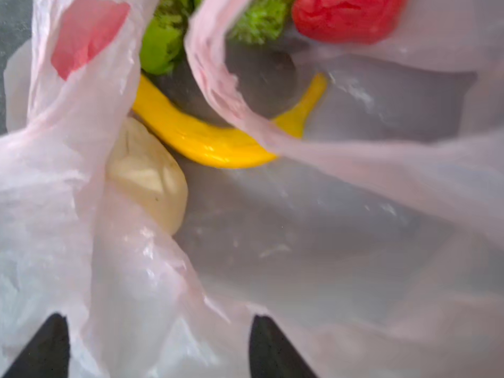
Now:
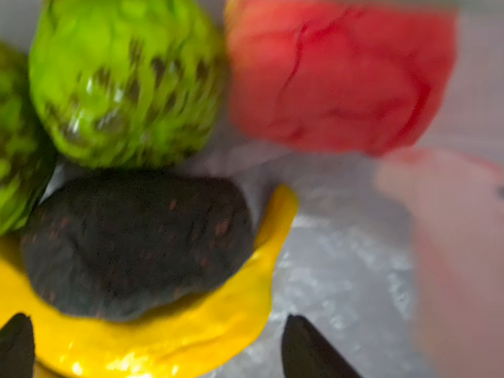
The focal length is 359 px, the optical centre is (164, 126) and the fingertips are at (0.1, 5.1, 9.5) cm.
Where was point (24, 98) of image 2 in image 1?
out of view
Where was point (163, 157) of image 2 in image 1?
[253, 37]
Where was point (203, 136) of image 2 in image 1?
[277, 28]
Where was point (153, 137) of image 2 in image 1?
[248, 21]
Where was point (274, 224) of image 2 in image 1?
[312, 89]
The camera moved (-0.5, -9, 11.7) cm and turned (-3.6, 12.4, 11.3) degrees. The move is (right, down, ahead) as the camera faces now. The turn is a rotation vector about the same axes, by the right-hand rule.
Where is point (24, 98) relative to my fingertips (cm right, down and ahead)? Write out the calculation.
Match in image 1: out of view, so can't triangulate
Depth ≈ 12.2 cm
Right of the camera = (x − centre x) × depth ÷ focal length = (24 − 164) × 12.2 ÷ 359 = -4.8 cm
Down from the camera = (y − centre y) × depth ÷ focal length = (98 − 126) × 12.2 ÷ 359 = -1.0 cm
From the fingertips = (right, down, depth) − fingertips = (-4.8, -1.0, 12.2) − (0.1, 5.1, 9.5) = (-4.9, -6.1, 2.7) cm
If I closed now, would that point be between the fingertips? no
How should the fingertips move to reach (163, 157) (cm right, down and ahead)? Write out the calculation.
Match in image 1: (253, 37)
Lens distortion: small
Corrected for the turn = (253, 37) rotated by (3.6, -12.4, -11.3) degrees = (154, 7)
Disparity in y = 7 − 157 = -150 px
Pixels from centre = 7 − 126 = -119 px
Depth = (focal length × move down − pixels from centre × move ahead) ÷ disparity = (359 × (-9) − (-119) × 11.7) ÷ (-150) = (-3231 − (-1392.3)) ÷ (-150) = -1838.7 ÷ (-150) = 12.3 cm
Right of the camera = (x − centre x) × depth ÷ focal length = (163 − 164) × 12.3 ÷ 359 = 0.0 cm
Down from the camera = (y − centre y) × depth ÷ focal length = (157 − 126) × 12.3 ÷ 359 = 1.1 cm
From the fingertips = (right, down, depth) − fingertips = (0.0, 1.1, 12.3) − (0.1, 5.1, 9.5) = (-0.1, -4.0, 2.8) cm
If I closed now, would that point be between the fingertips? no
